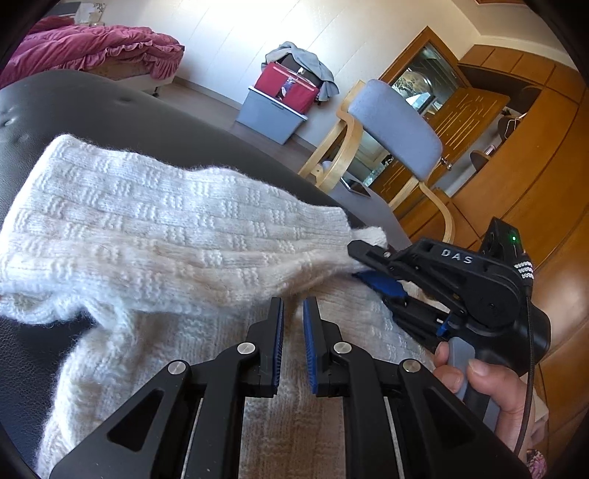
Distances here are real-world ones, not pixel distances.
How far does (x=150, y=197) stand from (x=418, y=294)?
0.26 metres

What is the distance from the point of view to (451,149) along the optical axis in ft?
5.24

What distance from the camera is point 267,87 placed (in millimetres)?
1538

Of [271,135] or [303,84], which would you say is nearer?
[303,84]

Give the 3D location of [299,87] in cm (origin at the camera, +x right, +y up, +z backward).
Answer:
(6.7, 129.2, -152.5)

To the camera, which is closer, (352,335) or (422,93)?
(352,335)

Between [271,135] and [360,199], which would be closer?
[360,199]

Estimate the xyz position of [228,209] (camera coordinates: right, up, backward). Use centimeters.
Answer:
(-4.7, 2.8, -16.6)

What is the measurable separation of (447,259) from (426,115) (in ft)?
10.49

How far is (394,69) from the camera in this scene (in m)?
1.60

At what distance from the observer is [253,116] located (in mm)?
1749

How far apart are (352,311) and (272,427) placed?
114 millimetres

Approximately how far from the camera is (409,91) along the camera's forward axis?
6.678 feet

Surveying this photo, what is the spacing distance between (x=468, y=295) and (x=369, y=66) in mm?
2473

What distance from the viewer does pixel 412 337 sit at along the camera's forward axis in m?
0.19

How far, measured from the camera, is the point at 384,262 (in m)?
0.17

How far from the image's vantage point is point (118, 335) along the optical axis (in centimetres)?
7.9

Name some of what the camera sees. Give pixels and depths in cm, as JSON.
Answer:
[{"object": "cream knitted sweater", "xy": [166, 236], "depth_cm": 12.6}, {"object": "sleeve", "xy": [177, 221], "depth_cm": 13.8}]
